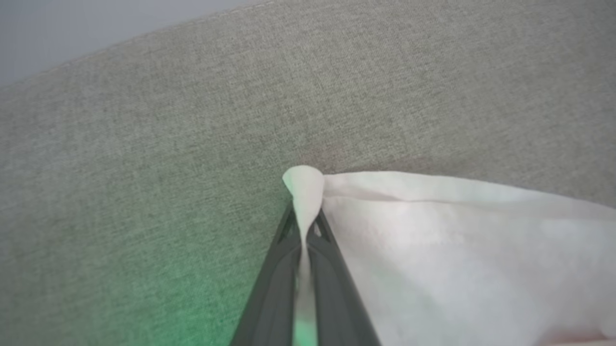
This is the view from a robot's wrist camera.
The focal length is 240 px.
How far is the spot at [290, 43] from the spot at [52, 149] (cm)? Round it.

12 centimeters

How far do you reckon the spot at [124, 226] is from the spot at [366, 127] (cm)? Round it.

11 centimeters

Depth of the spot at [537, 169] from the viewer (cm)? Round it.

10 centimeters

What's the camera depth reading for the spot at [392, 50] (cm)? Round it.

11 centimeters

